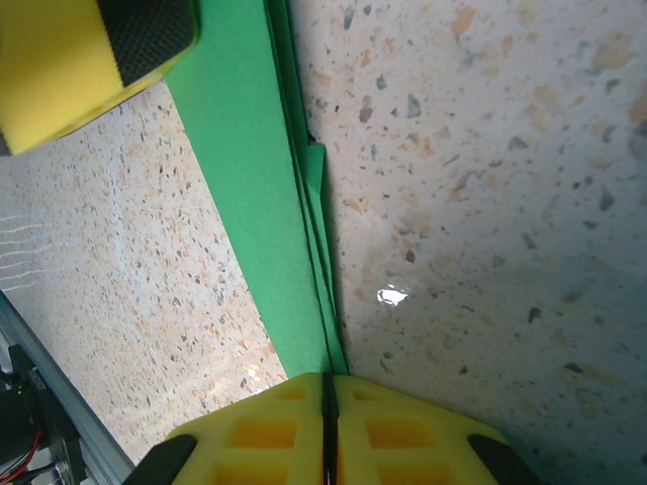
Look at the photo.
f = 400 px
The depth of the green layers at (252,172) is nine centimetres.
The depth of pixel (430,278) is seven centimetres.
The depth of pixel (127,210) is sixteen centimetres.
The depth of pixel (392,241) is seven centimetres.
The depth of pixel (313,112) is eight centimetres.
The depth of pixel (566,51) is five centimetres.
